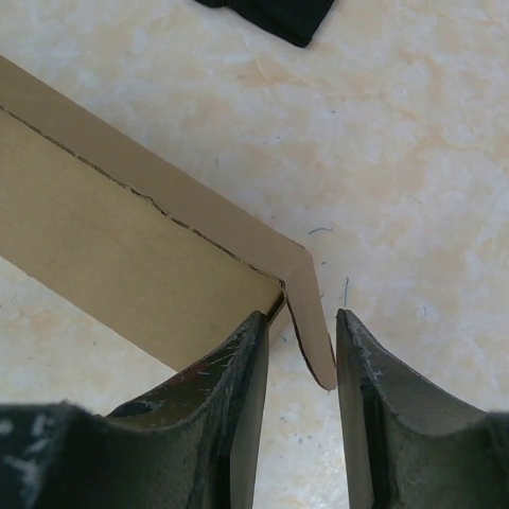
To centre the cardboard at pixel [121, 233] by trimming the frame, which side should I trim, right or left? right
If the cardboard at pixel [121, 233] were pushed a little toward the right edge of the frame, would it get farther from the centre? no
